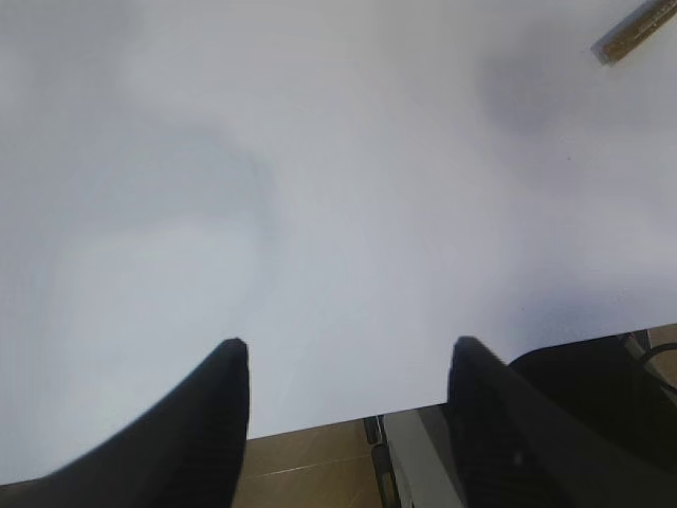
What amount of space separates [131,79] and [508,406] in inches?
12.40

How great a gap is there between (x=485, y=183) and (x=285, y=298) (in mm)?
150

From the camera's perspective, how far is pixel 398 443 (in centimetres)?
85.3

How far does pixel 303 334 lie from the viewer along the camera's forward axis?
13.46 inches

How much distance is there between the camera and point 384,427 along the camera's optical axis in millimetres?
933

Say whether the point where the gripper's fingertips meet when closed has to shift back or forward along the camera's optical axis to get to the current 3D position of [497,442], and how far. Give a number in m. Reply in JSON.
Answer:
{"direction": "back", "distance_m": 0.031}

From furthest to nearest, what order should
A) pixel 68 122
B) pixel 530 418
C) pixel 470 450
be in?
pixel 68 122 → pixel 470 450 → pixel 530 418

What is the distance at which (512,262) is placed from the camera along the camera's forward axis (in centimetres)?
34.1

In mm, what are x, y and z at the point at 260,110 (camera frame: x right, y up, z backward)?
(-49, 81, -331)

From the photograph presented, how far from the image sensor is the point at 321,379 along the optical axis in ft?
1.129

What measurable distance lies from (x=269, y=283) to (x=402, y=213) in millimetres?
98

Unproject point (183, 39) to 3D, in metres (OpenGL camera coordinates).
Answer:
(-0.097, 0.124, -0.327)

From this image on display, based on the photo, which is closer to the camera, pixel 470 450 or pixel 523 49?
pixel 470 450

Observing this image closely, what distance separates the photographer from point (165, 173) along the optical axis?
1.092ft

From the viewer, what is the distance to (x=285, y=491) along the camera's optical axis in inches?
52.59

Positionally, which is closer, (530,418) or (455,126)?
(530,418)

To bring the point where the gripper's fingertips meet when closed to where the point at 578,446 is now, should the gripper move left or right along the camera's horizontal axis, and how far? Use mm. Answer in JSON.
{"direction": "right", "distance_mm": 32}

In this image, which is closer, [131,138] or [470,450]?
[470,450]

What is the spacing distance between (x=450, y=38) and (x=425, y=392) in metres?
0.229

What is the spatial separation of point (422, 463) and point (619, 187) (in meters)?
0.538

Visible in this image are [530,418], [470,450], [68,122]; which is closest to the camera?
[530,418]

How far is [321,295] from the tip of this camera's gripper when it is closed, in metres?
0.220

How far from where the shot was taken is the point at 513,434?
8.2 cm

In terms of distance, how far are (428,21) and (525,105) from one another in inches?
3.18

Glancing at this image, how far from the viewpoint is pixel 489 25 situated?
33.0 cm

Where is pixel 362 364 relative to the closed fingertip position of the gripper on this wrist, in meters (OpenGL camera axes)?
(0.013, -0.052, -0.223)

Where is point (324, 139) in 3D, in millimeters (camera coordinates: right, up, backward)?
(-9, 63, -333)
